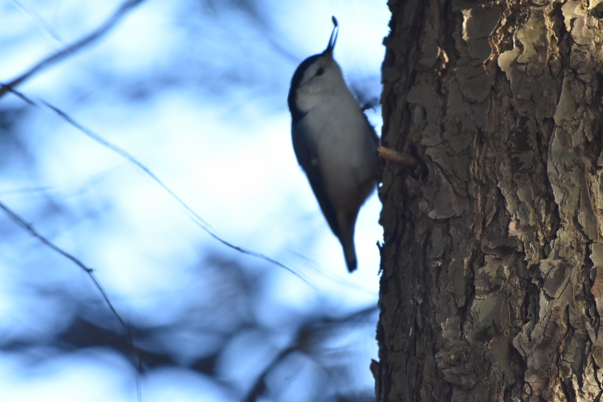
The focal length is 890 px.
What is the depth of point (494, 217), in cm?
32.8
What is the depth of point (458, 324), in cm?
32.2
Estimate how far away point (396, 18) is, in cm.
38.6
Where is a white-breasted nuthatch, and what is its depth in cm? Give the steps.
Pixel: (332, 143)
Opposite edges: (334, 17), (356, 266)
Span in pixels = sqrt((356 - 334)^2 + (266 - 17)^2) = 250 px
Physical span: about 13.5 cm
Depth = focal length * physical span / span in pixels = 890 * 13.5 / 250 = 48.1 cm
